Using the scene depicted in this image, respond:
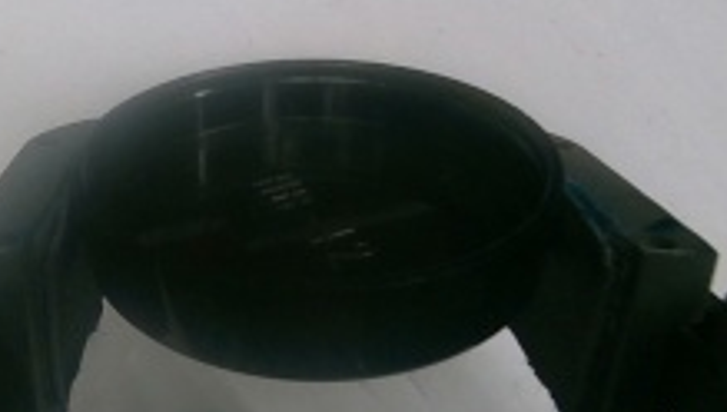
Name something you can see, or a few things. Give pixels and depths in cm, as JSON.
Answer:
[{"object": "black round cap", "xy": [317, 210], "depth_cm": 8.6}]

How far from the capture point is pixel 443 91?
0.100m

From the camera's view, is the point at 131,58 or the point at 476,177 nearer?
the point at 476,177

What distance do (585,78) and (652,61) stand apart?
30 millimetres

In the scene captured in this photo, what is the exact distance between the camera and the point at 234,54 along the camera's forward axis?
178 mm

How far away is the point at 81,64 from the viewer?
0.523ft

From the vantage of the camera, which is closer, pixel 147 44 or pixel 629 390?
pixel 629 390

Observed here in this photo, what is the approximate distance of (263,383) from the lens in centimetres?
14.1

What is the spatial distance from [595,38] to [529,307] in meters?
0.164

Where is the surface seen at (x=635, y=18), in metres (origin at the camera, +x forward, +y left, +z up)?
(0.248, -0.086, 0.061)

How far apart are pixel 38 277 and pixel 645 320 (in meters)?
0.060

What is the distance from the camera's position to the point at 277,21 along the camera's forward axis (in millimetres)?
189

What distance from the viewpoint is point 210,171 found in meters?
0.085

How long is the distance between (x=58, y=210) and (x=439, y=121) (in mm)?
50

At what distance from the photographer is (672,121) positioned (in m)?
0.227

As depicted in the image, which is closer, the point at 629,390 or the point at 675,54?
the point at 629,390

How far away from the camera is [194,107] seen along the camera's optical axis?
0.292ft

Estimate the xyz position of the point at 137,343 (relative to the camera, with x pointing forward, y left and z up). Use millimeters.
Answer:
(135, 43, -26)
